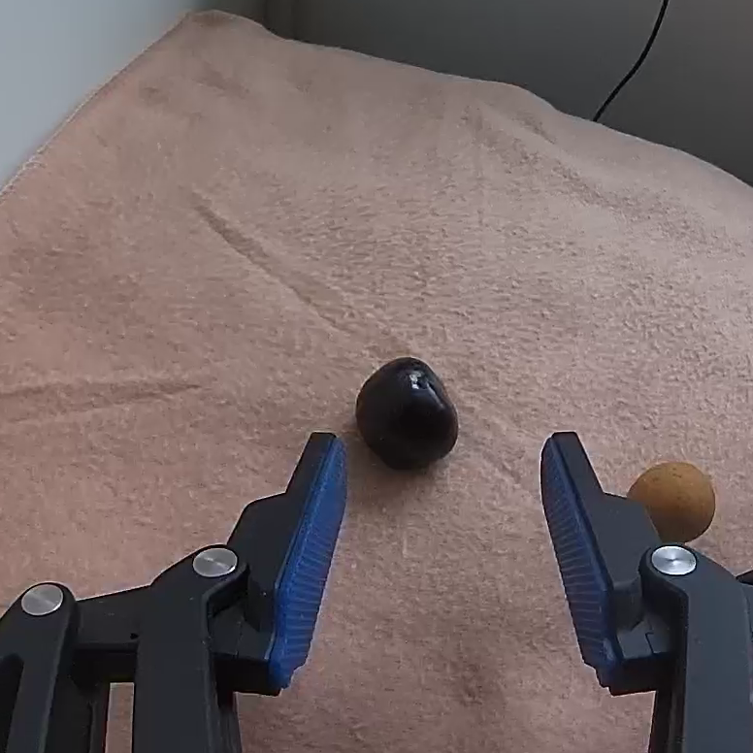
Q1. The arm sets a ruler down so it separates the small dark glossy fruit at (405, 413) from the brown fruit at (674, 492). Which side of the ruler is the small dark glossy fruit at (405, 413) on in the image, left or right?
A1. Left.

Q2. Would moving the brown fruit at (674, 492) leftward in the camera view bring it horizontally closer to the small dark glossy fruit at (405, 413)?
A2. Yes.

